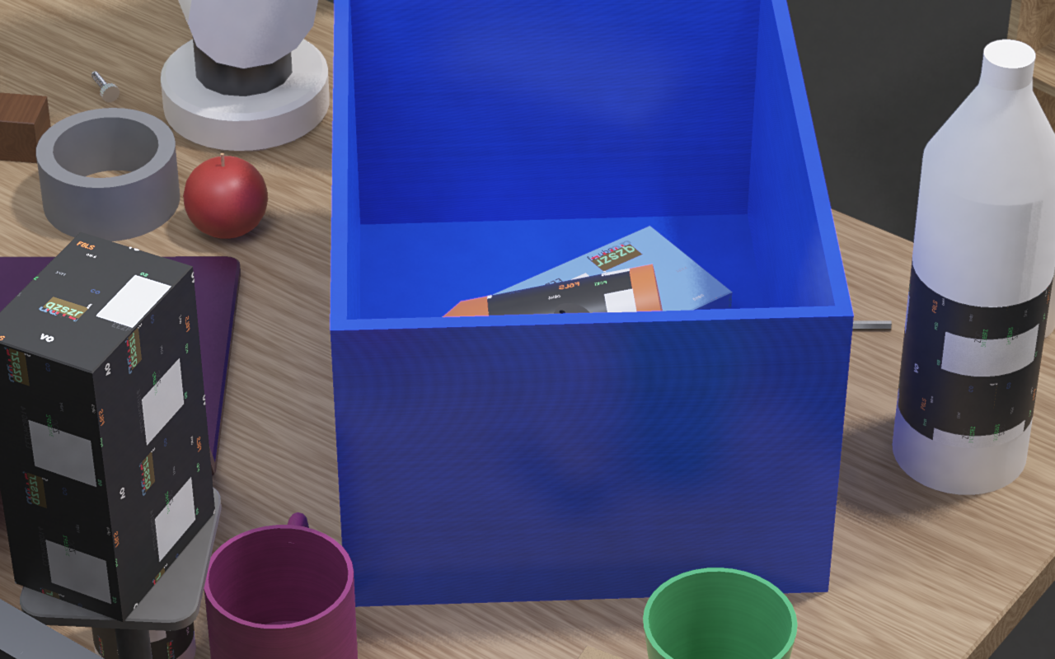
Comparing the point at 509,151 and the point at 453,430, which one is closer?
the point at 453,430

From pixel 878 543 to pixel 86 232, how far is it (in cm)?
62.5

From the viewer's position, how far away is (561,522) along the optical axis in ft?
5.693

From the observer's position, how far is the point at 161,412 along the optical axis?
147.5 cm

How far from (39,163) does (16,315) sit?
643 mm

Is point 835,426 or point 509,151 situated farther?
point 509,151

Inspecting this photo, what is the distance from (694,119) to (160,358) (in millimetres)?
668

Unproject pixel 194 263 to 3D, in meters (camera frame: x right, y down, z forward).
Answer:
(-0.235, -0.047, 2.023)

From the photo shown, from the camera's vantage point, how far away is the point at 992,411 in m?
1.809

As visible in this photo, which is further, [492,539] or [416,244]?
[416,244]

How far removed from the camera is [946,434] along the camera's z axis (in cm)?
182.5

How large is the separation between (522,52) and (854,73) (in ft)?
6.073

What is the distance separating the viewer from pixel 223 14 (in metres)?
2.076

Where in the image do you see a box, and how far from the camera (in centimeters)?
(102,425), 142.0 centimeters

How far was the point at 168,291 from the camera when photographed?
1.446 metres

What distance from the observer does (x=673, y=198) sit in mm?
2072

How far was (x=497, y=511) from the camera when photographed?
172.7 centimetres

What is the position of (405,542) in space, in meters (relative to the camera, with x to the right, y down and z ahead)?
(-0.074, 0.129, 1.740)
